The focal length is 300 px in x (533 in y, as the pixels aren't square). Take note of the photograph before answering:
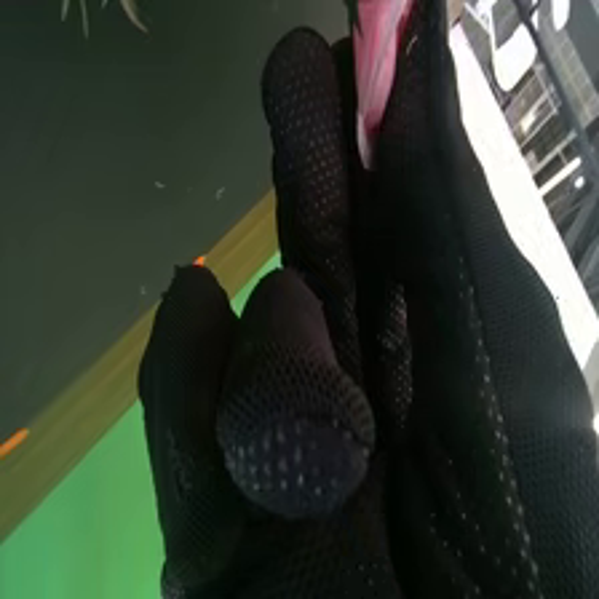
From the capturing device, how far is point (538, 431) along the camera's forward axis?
59 mm

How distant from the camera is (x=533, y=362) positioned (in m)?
0.061

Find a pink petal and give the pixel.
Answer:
[381, 73]
